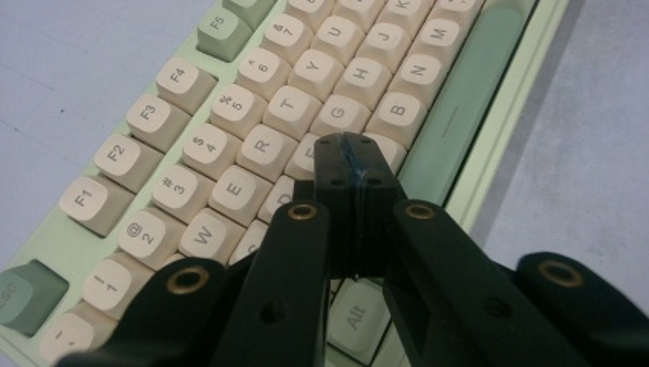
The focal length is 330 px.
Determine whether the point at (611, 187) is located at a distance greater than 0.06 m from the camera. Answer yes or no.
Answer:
yes
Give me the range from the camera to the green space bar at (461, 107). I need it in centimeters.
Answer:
11.6 cm
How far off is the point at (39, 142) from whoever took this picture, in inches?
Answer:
7.2 in
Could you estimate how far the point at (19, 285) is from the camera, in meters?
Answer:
0.108 m
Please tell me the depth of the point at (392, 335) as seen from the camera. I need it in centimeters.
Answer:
10.0 cm
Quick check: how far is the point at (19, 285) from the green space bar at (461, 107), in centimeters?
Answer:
16.0 cm
